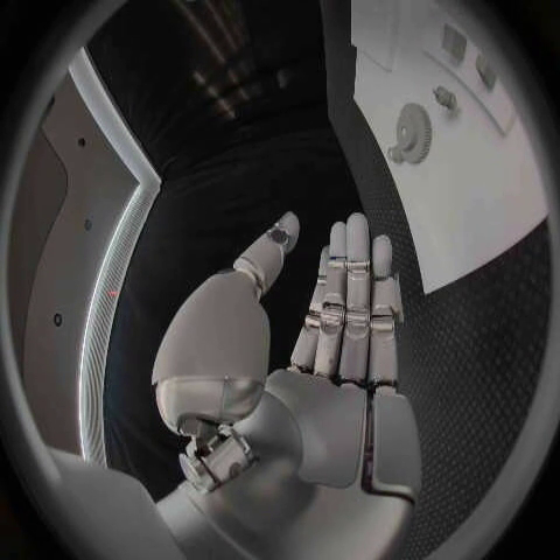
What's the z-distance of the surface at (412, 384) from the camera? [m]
Approximately 0.159 meters.
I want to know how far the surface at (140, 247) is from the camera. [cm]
Maybe 112.6 centimeters.
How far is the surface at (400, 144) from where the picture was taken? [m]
0.119 meters.
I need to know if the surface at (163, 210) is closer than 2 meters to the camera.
Yes.
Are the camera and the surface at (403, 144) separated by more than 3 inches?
Yes.
